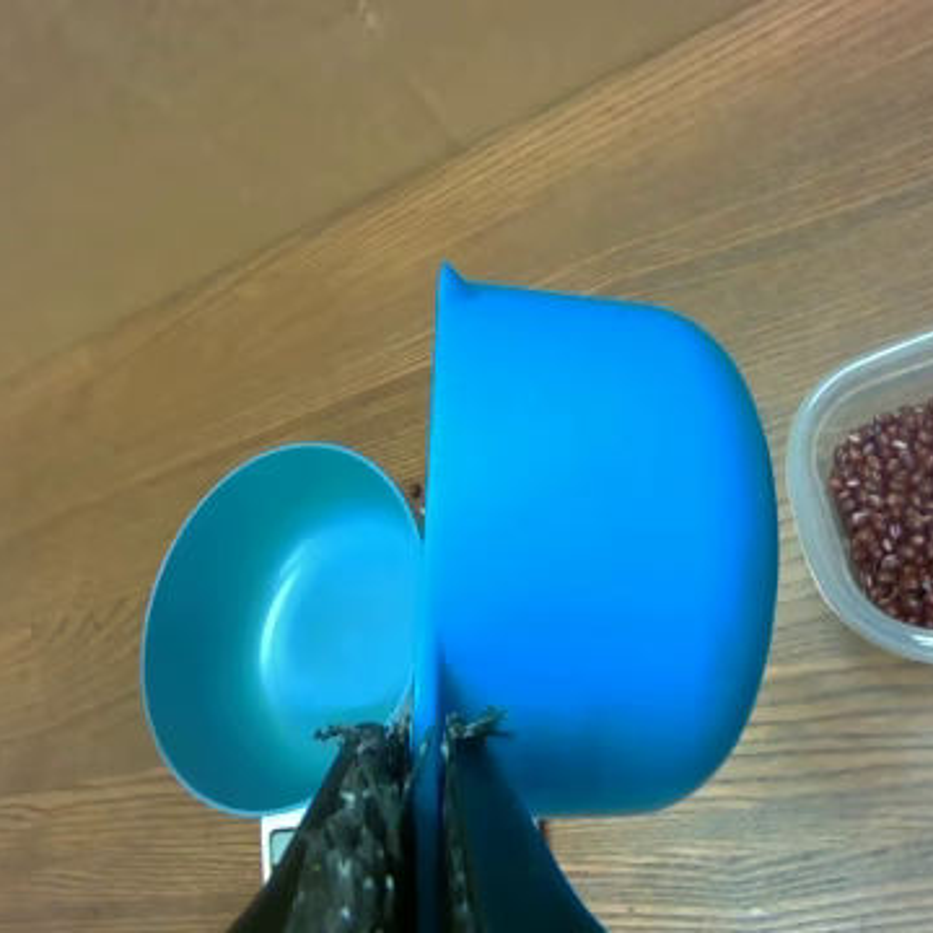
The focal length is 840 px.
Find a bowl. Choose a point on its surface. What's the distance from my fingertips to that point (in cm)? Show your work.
Where the fingertips would meet: at (437, 771), depth ≈ 9.5 cm
Bowl: at (281, 610), depth ≈ 45.2 cm
Forward = object depth - fingertip depth = 45.2 - 9.5 = 35.7 cm
Right of the fingertips ≈ -8.5 cm
Down from the fingertips ≈ 4.5 cm
Distance = sqrt(forward^2 + right^2 + down^2) = sqrt(35.7^2 + (-8.5)^2 + 4.5^2) = 37.0 cm
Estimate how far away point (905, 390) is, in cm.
32.0
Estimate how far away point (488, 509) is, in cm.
9.6
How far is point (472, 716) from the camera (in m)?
0.09
